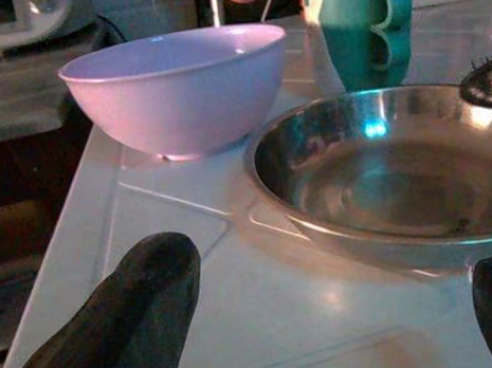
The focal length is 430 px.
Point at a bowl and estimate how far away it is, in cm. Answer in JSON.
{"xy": [178, 95], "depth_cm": 22.7}
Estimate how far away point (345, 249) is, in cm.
15.8
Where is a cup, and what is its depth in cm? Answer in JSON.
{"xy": [359, 50], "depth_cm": 28.5}
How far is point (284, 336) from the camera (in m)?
0.145
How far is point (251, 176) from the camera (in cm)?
18.0
